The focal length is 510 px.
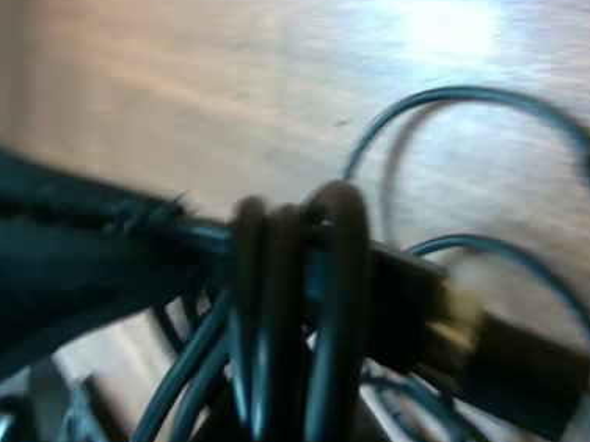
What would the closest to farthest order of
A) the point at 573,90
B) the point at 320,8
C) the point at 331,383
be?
the point at 331,383 → the point at 573,90 → the point at 320,8

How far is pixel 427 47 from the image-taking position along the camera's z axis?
23.2 cm

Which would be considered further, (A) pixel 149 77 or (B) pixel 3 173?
(A) pixel 149 77

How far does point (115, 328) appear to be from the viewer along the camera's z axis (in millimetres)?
545

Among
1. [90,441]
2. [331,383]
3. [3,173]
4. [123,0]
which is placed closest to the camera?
[331,383]

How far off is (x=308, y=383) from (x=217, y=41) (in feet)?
1.097

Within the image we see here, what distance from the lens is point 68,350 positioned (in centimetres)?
67.8

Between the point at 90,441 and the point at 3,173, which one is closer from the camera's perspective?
the point at 3,173

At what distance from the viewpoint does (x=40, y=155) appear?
2.370ft

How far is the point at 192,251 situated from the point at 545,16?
0.170 m

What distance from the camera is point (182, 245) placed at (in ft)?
0.333

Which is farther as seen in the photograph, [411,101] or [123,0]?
[123,0]

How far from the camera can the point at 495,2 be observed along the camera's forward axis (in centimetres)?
20.7

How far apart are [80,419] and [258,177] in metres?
0.401

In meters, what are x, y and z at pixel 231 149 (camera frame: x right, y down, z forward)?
(-0.044, -0.050, 0.357)

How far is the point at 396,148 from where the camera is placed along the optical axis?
250mm

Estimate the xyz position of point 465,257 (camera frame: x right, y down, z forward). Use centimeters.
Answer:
(7.5, 1.6, 22.6)

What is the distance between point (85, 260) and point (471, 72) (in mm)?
182

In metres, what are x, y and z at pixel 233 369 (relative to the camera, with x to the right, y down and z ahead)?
(-0.009, 0.021, 0.073)

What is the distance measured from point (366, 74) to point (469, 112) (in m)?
0.064

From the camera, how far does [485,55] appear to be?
0.693ft

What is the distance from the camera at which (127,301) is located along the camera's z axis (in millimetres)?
106

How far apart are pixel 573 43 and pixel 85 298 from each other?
0.610 ft
